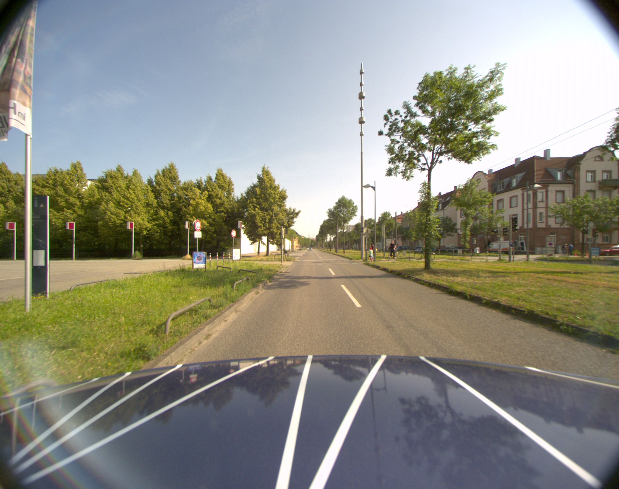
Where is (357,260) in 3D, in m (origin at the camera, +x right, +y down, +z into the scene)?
(4.68, 1.33, 21.69)

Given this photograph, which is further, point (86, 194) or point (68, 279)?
point (86, 194)

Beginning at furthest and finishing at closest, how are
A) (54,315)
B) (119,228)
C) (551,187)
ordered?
1. (551,187)
2. (119,228)
3. (54,315)

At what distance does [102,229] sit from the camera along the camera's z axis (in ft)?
76.0

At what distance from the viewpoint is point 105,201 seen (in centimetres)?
2771

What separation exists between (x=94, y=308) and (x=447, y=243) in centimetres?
7049

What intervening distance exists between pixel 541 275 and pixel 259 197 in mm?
23390

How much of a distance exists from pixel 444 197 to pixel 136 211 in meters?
77.0

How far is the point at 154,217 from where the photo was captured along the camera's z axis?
26.5 m

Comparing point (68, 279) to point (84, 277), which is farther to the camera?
point (84, 277)

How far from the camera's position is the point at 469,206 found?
2244 cm

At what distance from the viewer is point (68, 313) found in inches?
194

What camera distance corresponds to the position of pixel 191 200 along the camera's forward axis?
2866 cm

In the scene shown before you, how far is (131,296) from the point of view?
6009 mm

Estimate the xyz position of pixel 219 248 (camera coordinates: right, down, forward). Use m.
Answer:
(-13.07, 0.20, 31.04)

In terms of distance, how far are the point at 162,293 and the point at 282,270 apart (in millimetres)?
8254

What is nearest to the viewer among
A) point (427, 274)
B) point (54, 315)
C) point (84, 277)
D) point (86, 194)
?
point (54, 315)

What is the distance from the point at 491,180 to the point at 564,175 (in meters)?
9.82

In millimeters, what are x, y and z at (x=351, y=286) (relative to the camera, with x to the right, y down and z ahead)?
(1630, 1599, 8748)

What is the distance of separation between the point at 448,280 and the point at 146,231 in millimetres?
31353

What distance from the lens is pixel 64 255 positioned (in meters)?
29.7

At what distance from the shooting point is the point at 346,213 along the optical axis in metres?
34.0

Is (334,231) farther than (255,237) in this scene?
Yes
